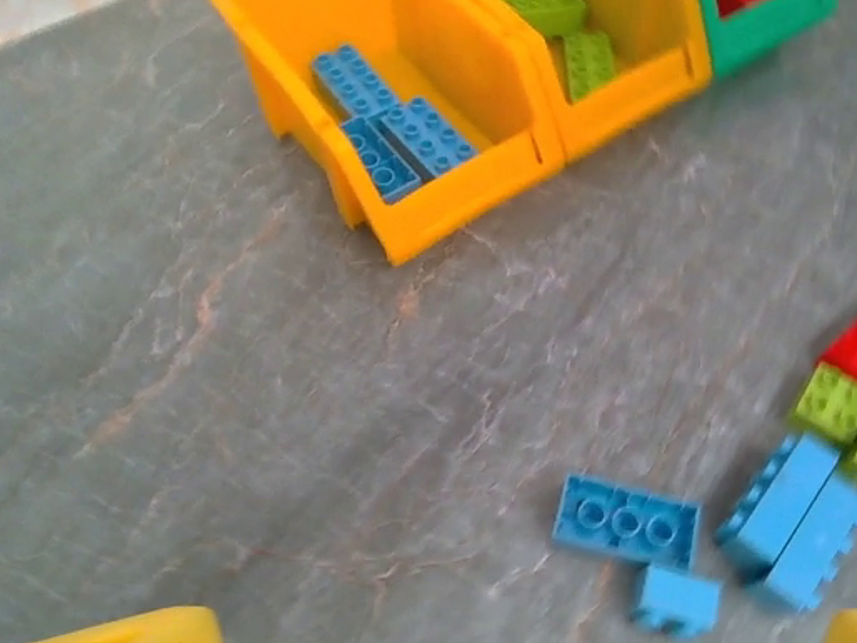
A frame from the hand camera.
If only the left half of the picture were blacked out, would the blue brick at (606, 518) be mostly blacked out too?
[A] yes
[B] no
[B] no
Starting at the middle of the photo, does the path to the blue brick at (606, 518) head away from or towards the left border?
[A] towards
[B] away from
[B] away from
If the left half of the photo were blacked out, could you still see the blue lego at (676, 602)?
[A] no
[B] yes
[B] yes
